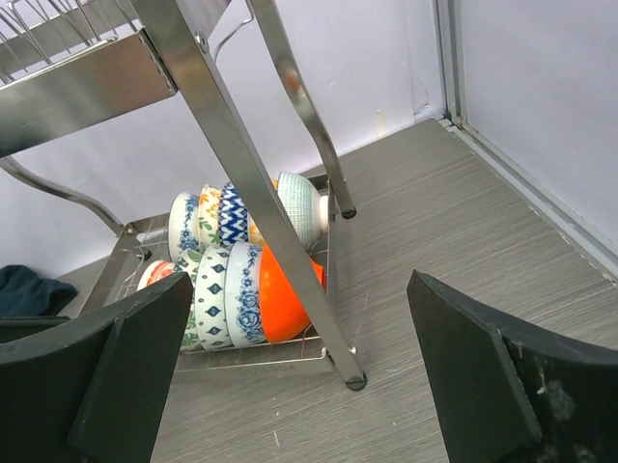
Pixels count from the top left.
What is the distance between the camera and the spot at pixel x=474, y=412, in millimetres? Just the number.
93
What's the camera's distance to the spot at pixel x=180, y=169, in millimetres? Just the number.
679
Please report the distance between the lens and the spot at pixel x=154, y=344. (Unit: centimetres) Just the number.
11.5
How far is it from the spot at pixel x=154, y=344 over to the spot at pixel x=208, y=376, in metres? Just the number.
0.319
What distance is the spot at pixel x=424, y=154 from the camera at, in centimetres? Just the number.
61.4
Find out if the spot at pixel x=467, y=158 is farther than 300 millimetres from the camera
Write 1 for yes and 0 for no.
1
